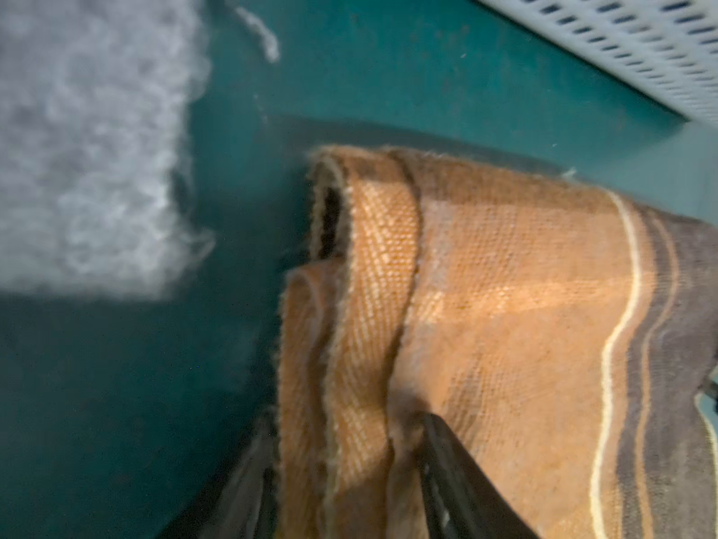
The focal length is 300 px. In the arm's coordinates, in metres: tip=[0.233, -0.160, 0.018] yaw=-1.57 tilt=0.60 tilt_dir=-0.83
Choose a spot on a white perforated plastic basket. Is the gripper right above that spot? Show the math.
White perforated plastic basket: at (698, 53)
Going straight down, the gripper lands at: (349, 433)
Error right in the picture: about 0.135 m
Error up in the picture: about 0.125 m
Picture right, in the arm's axes = (cos(yaw), sin(yaw)) = (cos(-1.57), sin(-1.57)) = (0.001, -1.000)
Picture up, in the arm's axes = (-sin(yaw), cos(yaw)) = (1.000, 0.001)
Move = error right * picture right + error up * picture up = 0.135 * (0.001, -1.000) + 0.125 * (1.000, 0.001) = (0.125, -0.135) m
Target = tip + move = (0.233, -0.160) + (0.125, -0.135) = (0.358, -0.295) m
Length of the move = sqrt(0.125^2 + (-0.135)^2) = 0.184 m
Lined up (within 0.02 m)? 0.184 >= 0.02, so no
